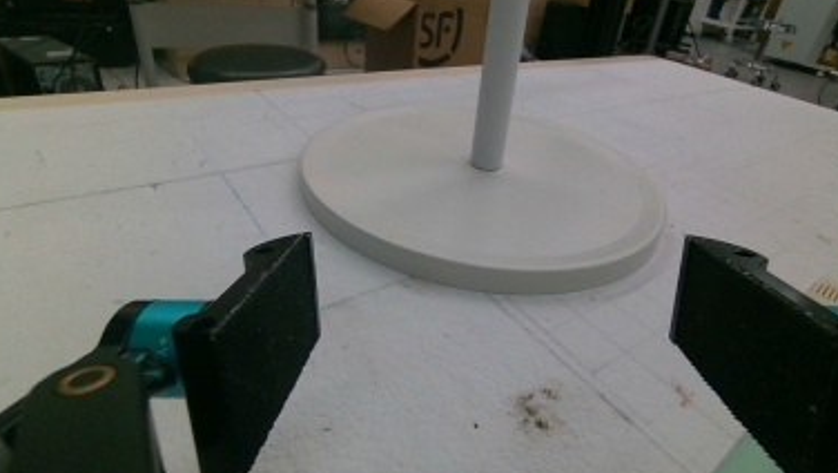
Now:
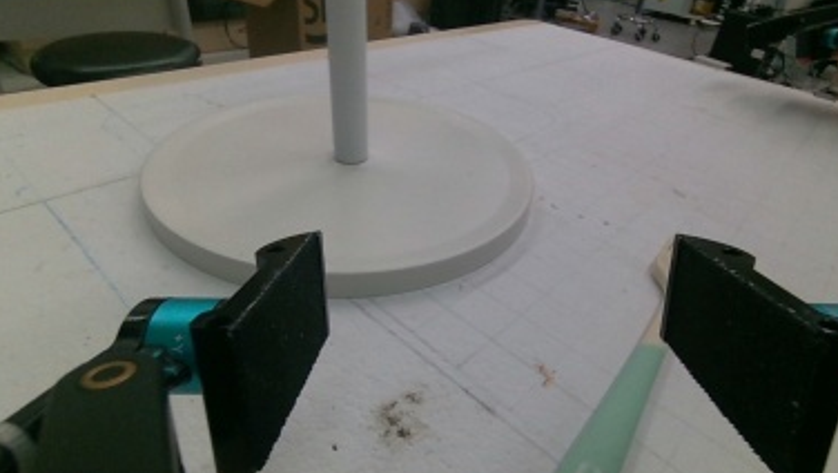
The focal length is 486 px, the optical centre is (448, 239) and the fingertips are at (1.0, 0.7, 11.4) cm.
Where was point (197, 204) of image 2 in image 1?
[349, 189]
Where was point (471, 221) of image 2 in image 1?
[604, 237]
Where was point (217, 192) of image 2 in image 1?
[365, 182]
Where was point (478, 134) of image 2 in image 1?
[607, 157]
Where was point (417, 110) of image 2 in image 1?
[546, 129]
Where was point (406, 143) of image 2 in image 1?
[537, 158]
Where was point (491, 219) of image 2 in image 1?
[624, 238]
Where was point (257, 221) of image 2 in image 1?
[402, 211]
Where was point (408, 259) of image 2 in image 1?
[544, 263]
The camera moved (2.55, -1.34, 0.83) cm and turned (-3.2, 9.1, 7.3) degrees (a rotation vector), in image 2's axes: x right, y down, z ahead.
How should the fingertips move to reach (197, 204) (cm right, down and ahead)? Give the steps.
Match in image 1: (349, 189)
Lens distortion: small
With the camera's turn undone = (349, 189) rotated by (3.2, -9.1, -7.3) degrees = (257, 177)
Disparity in x = 257 - 197 = 60 px
Pixels from centre = 257 - 448 = -191 px
Depth = (focal length · move right - pixels from centre · move ahead) / disparity = (486 · 2.55 - (-191) · 0.83) / 60 = (1239.3 - (-158.53)) / 60 = 1397.83 / 60 = 23.3 cm
Right of the camera = (x - centre x) · depth / focal length = (197 - 448) · 23.3 / 486 = -12.0 cm
Down from the camera = (y - centre y) · depth / focal length = (204 - 239) · 23.3 / 486 = -1.7 cm
From the fingertips = (right, down, depth) - fingertips = (-12.0, -1.7, 23.3) - (1.0, 0.7, 11.4) = (-13.0, -2.4, 11.9) cm
Between the fingers? no
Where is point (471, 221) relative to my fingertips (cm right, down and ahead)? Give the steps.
Match in image 1: (604, 237)
Lens distortion: small
With the camera's turn undone = (604, 237) rotated by (3.2, -9.1, -7.3) degrees = (520, 196)
Disparity in x = 520 - 471 = 49 px
Pixels from centre = 520 - 448 = 72 px
Depth = (focal length · move right - pixels from centre · move ahead) / disparity = (486 · 2.55 - 72 · 0.83) / 49 = (1239.3 - 59.76) / 49 = 1179.54 / 49 = 24.1 cm
Right of the camera = (x - centre x) · depth / focal length = (471 - 448) · 24.1 / 486 = 1.1 cm
Down from the camera = (y - centre y) · depth / focal length = (221 - 239) · 24.1 / 486 = -0.9 cm
From the fingertips = (right, down, depth) - fingertips = (1.1, -0.9, 24.1) - (1.0, 0.7, 11.4) = (0.1, -1.6, 12.7) cm
Between the fingers? no
